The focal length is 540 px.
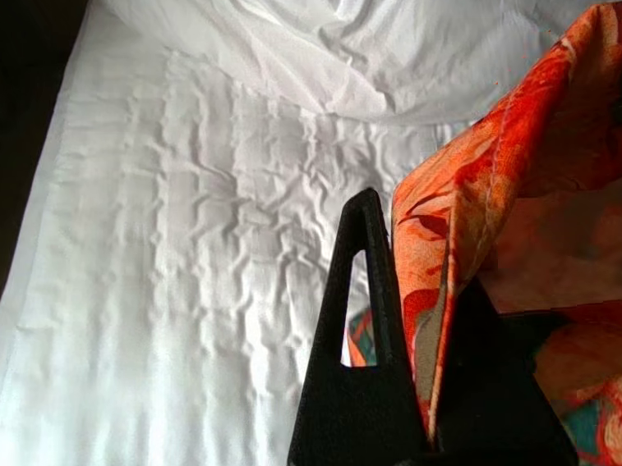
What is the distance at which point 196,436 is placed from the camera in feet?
2.140

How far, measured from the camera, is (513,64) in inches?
36.12

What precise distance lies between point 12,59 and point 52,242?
1.323 m

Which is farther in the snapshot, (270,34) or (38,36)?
(38,36)

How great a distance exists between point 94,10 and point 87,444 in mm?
938

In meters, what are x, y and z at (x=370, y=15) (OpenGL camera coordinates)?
(0.101, 0.365, -0.877)

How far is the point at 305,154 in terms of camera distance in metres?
0.932

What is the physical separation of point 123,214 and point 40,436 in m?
0.341

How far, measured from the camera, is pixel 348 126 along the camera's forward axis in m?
0.973

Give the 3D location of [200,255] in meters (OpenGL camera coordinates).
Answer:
(-0.166, -0.034, -0.809)

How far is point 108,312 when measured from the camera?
2.461 feet

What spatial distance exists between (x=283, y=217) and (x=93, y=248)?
0.953 feet

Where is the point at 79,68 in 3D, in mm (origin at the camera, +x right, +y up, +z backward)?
(-465, 332, -1079)

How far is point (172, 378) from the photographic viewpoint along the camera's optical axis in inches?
27.31

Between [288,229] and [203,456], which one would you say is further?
[288,229]

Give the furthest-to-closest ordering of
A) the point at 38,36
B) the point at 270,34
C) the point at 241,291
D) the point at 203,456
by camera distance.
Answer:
the point at 38,36, the point at 270,34, the point at 241,291, the point at 203,456

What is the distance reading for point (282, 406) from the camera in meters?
0.675

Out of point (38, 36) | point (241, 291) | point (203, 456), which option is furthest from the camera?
point (38, 36)

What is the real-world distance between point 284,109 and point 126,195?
1.078ft

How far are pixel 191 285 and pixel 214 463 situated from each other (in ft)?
0.829

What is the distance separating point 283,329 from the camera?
2.416ft

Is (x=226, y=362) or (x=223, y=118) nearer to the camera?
(x=226, y=362)

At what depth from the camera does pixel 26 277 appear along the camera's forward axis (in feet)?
2.590
